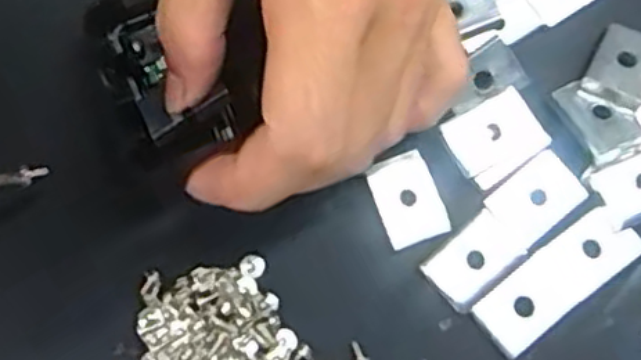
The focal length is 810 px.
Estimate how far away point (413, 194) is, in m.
0.256
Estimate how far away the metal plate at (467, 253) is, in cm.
25.1
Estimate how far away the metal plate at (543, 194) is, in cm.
25.5
